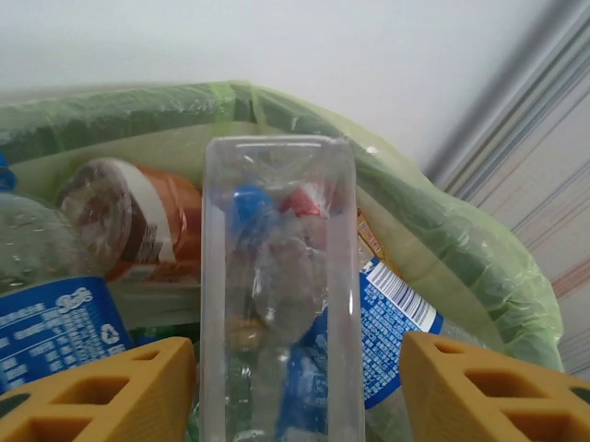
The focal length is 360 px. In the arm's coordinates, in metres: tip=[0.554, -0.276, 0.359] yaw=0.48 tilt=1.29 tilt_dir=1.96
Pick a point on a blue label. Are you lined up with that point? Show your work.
Blue label: at (394, 310)
Spot straight below the gripper: (272, 381)
Gap right in the picture ≈ 0.048 m
Gap up in the picture ≈ 0.035 m
Picture right, in the arm's axes = (cos(yaw), sin(yaw)) = (cos(0.48), sin(0.48)) = (0.887, 0.462)
Picture up, in the arm's axes = (-sin(yaw), cos(yaw)) = (-0.462, 0.887)
Move = gap right * picture right + gap up * picture up = 0.048 * (0.887, 0.462) + 0.035 * (-0.462, 0.887) = (0.026, 0.053) m
New position = tip + move = (0.554, -0.276) + (0.026, 0.053) = (0.580, -0.223) m
Length of the move = sqrt(0.026^2 + 0.053^2) = 0.059 m
Lined up (within 0.02 m)? 0.059 >= 0.02, so no
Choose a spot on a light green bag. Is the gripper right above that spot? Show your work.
Light green bag: at (464, 261)
Spot straight below the gripper: (272, 381)
Gap right in the picture ≈ 0.100 m
Gap up in the picture ≈ 0.075 m
Picture right, in the arm's axes = (cos(yaw), sin(yaw)) = (cos(0.48), sin(0.48)) = (0.887, 0.462)
Picture up, in the arm's axes = (-sin(yaw), cos(yaw)) = (-0.462, 0.887)
Move = gap right * picture right + gap up * picture up = 0.100 * (0.887, 0.462) + 0.075 * (-0.462, 0.887) = (0.054, 0.113) m
New position = tip + move = (0.554, -0.276) + (0.054, 0.113) = (0.608, -0.163) m
Length of the move = sqrt(0.054^2 + 0.113^2) = 0.125 m
Lined up (within 0.02 m)? 0.125 >= 0.02, so no
